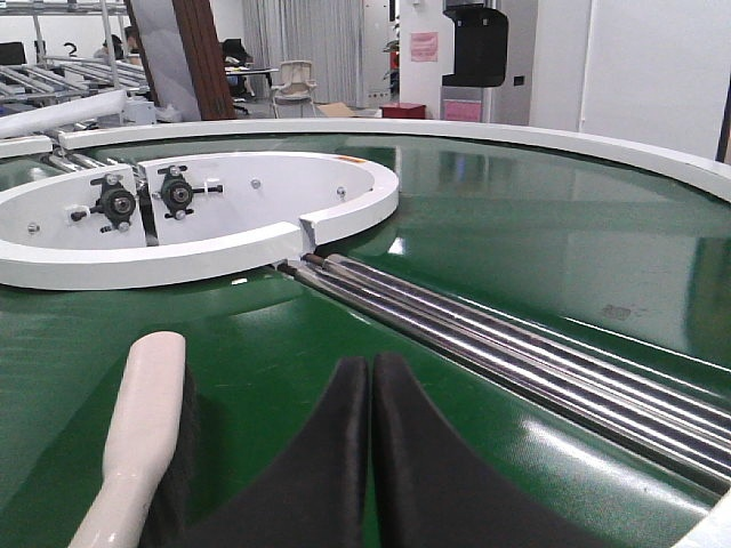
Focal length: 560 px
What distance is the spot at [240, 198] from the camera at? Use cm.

116.4 centimetres.

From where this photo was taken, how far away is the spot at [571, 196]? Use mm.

928 millimetres.

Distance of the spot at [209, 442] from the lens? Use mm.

382 millimetres.

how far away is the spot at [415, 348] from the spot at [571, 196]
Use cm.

55.7 centimetres.

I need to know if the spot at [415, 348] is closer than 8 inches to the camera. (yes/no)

No.

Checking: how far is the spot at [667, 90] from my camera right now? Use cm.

314.5 centimetres.

